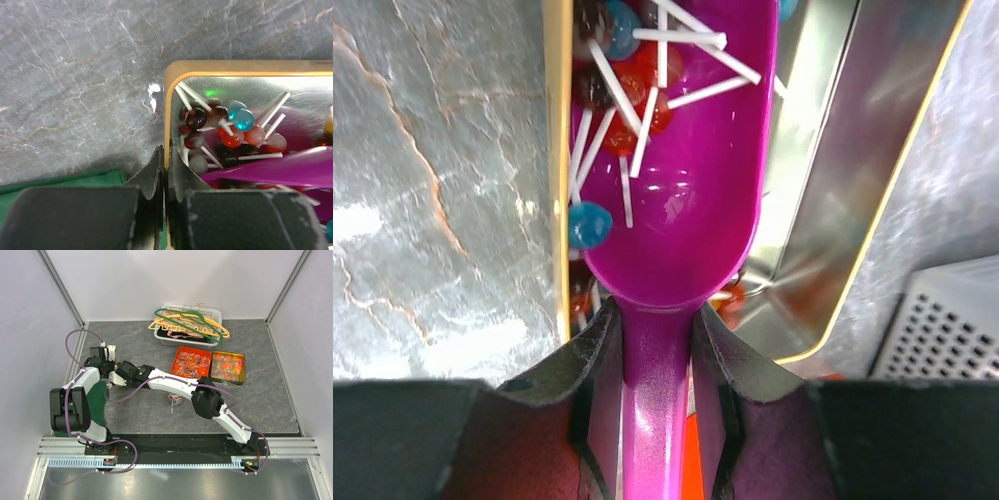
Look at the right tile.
Checking the spot at <594, 95> against the spot at <879, 235>, the one with less depth is the spot at <594, 95>.
The spot at <604, 57> lies at a distance from the spot at <929, 363> of about 34.2 centimetres.
The distance between the lens and the spot at <929, 363> is 32.0 centimetres.
The estimated depth of the magenta scoop near <687, 208> from the camera is 12.6 centimetres.
The camera sees the spot at <604, 57> at a depth of 10.7 centimetres.
The magenta scoop near <687, 208> and the spot at <688, 227> sit about 0.6 centimetres from each other.
